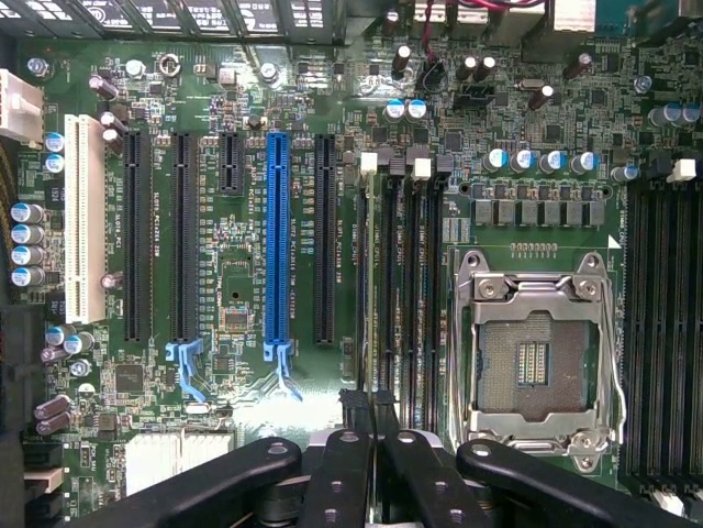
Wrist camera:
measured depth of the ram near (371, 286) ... 19 cm
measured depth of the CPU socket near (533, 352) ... 20 cm
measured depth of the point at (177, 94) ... 19 cm
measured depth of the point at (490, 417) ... 19 cm
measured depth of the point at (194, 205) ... 19 cm
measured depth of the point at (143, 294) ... 19 cm
